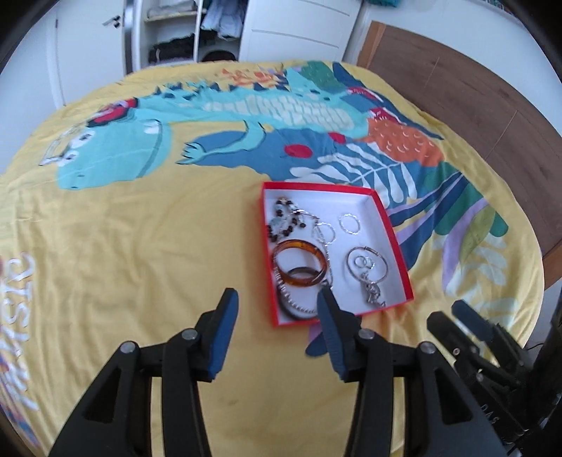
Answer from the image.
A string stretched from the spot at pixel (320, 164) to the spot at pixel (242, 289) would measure 29.9 cm.
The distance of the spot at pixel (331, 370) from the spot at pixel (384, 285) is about 15.1 cm.
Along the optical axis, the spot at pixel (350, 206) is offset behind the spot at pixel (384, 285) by 7.2 cm.
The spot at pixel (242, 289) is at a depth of 26.1 cm.
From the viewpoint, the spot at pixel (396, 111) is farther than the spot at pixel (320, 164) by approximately 16.5 cm.
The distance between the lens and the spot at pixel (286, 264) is 29.0 cm.
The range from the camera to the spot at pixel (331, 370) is 22.0 cm.
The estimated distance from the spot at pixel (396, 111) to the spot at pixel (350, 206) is 53.1 cm.
